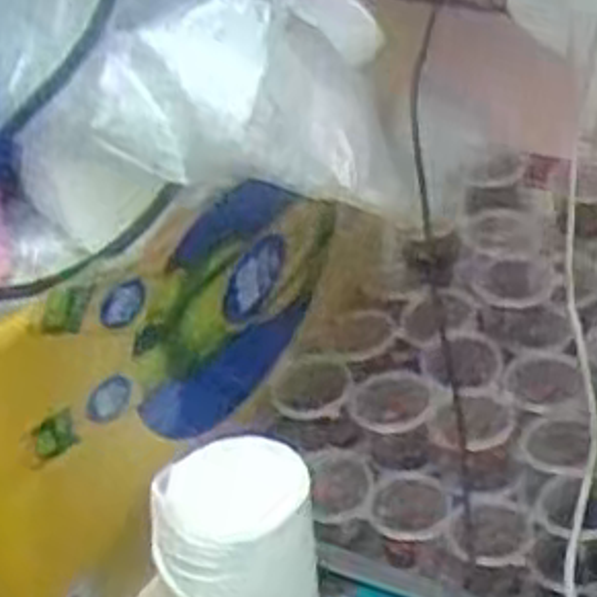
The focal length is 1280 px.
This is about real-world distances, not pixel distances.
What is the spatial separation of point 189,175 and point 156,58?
0.131 ft

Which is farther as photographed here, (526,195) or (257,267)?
(526,195)

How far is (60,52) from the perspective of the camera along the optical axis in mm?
464

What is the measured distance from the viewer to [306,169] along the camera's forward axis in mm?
467

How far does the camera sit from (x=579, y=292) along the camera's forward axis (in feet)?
2.13

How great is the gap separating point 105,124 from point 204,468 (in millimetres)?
156

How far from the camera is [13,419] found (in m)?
0.46

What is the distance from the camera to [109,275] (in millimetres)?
458

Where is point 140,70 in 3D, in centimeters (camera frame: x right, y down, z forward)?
(-5.2, -7.6, 44.2)

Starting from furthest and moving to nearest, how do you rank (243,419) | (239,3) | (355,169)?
(243,419) → (355,169) → (239,3)

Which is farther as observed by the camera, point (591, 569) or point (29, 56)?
point (591, 569)

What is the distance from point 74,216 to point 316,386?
170 mm

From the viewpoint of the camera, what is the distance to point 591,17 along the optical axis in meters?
0.64

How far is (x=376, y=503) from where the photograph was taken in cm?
59.6

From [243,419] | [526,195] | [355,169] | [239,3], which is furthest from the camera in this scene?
[526,195]

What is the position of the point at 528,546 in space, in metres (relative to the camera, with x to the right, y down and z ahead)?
(0.099, 0.108, 0.546)

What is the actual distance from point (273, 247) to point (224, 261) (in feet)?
0.14

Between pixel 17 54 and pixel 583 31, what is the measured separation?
30.8 cm

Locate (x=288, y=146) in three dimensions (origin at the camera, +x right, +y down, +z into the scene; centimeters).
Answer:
(-0.3, -5.4, 46.3)

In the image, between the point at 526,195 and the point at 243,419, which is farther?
the point at 526,195

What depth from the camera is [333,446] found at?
0.59 meters

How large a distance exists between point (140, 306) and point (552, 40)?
11.74 inches

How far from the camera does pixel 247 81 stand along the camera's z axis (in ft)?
1.46
